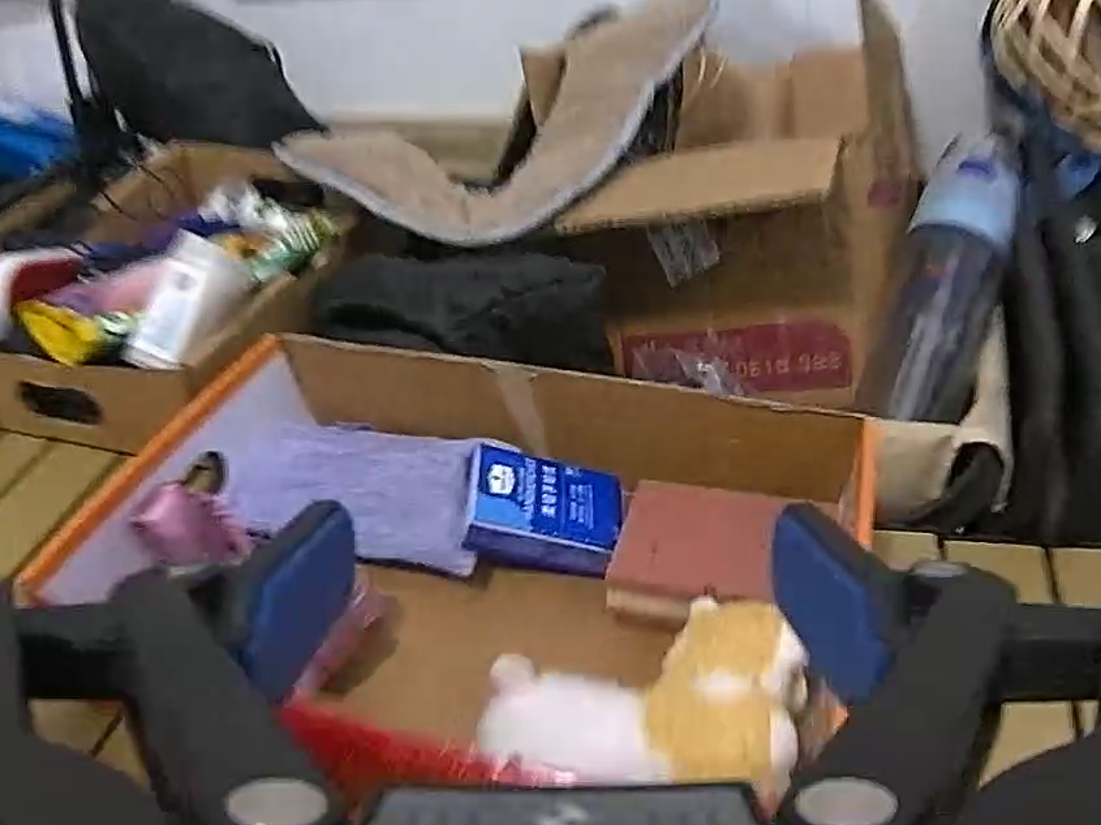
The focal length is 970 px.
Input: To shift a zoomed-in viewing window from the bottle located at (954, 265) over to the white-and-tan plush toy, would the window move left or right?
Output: Left.
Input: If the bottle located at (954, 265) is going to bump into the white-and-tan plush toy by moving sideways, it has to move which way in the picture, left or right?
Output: Left.
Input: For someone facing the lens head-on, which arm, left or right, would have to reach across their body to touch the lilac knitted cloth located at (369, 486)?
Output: Left.
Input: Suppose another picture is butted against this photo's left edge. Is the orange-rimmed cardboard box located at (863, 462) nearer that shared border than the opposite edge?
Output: No.
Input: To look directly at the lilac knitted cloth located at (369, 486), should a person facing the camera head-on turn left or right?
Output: Right.
